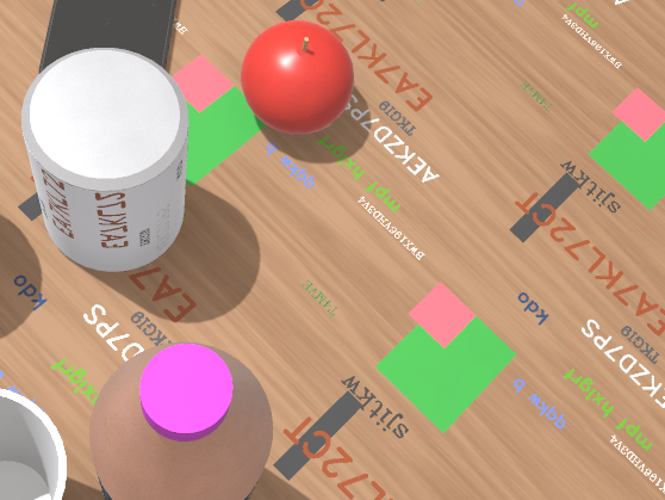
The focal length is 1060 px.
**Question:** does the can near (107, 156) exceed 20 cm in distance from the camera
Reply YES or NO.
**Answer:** YES

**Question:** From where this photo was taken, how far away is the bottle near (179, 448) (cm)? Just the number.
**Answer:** 37

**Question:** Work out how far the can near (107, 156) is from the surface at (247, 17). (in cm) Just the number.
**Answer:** 20

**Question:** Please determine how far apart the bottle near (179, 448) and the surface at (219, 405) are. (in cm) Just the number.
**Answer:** 3

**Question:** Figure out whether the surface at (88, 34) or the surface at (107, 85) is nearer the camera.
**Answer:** surface at (107, 85)

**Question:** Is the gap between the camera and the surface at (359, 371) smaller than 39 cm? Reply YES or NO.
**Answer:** NO

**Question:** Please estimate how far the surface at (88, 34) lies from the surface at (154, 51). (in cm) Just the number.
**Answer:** 4

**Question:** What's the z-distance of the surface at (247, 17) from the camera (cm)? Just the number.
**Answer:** 65

